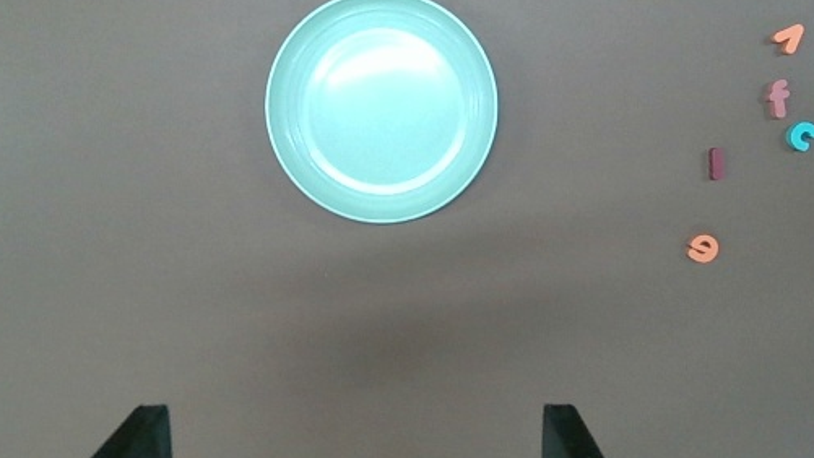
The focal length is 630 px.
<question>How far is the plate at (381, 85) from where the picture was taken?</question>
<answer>about 55.2 centimetres</answer>
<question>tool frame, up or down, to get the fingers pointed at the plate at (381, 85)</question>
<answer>up</answer>
